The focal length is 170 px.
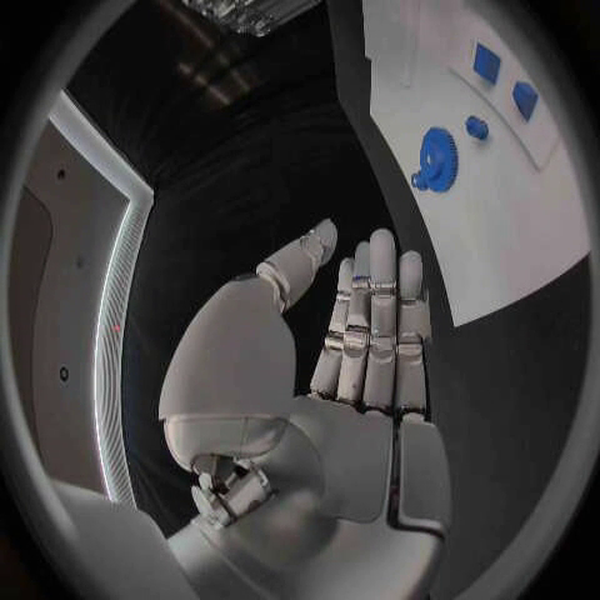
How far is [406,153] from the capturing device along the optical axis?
20.1 cm

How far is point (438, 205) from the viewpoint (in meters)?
0.16

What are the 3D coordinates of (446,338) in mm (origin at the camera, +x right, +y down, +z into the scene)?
(217, 45, 197)

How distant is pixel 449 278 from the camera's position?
16.8 cm

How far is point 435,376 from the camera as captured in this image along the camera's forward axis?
0.761ft

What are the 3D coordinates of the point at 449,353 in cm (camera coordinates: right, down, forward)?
(21.9, 6.3, 19.1)

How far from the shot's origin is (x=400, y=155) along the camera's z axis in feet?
0.73

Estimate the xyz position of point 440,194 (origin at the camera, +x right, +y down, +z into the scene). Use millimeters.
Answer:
(169, -104, 151)

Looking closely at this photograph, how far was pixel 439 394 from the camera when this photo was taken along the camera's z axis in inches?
8.50

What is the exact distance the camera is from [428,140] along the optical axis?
12.7 cm

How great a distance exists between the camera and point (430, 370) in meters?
0.25

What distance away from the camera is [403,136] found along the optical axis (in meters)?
0.19
